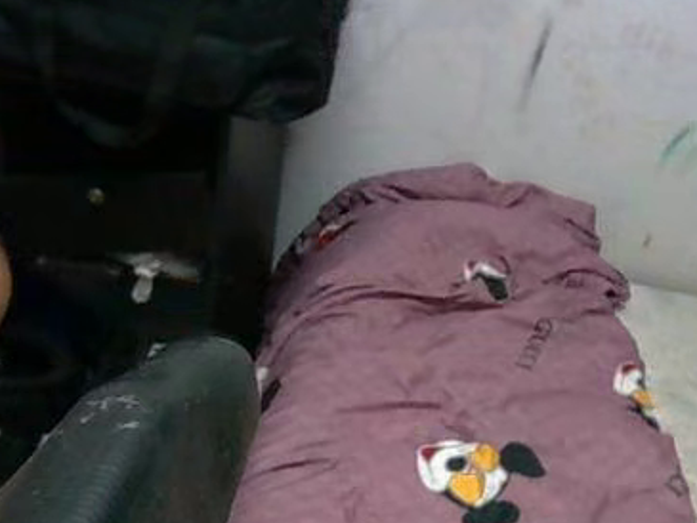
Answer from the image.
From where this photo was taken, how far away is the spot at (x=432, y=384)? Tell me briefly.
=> Looks like 0.889 meters.
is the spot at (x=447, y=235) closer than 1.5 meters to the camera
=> Yep
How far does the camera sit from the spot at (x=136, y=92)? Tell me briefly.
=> The depth is 0.965 meters.
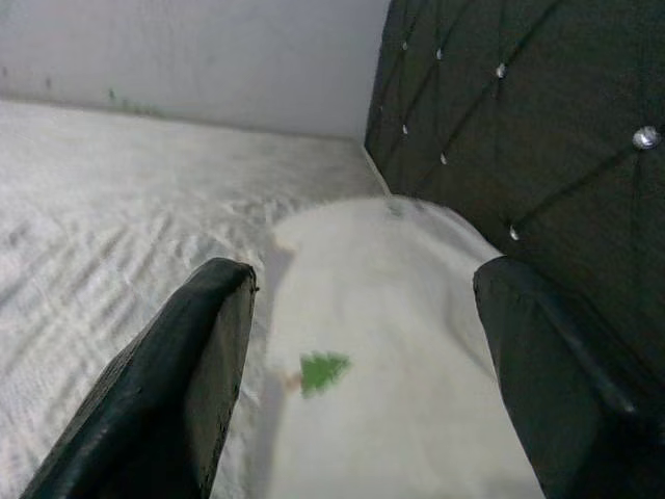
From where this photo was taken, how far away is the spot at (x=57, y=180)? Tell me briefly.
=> Looks like 0.892 meters.
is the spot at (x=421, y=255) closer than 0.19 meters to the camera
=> Nope
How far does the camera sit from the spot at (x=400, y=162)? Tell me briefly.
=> The depth is 1.038 meters.
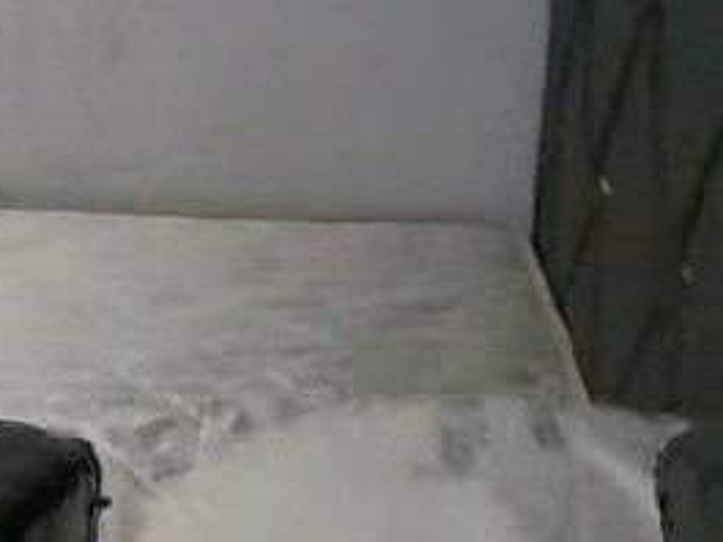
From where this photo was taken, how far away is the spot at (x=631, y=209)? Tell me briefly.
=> Looks like 0.842 meters.
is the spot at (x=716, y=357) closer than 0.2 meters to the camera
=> Nope
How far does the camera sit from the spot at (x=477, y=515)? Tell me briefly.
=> The depth is 0.422 meters.
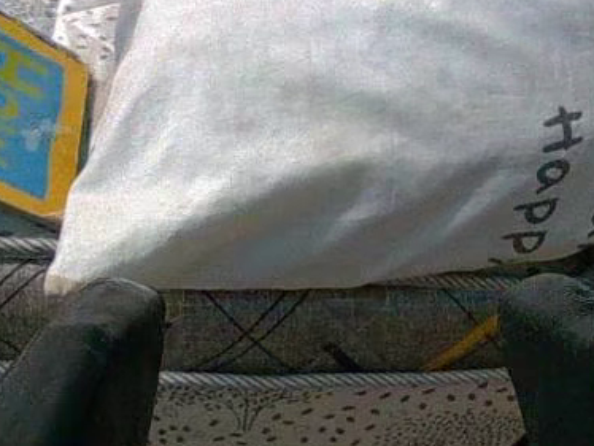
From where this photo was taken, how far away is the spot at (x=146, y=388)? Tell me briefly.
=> Looks like 0.091 meters.
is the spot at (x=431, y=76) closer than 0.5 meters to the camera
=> Yep
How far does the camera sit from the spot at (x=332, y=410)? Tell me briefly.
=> The depth is 0.406 meters.
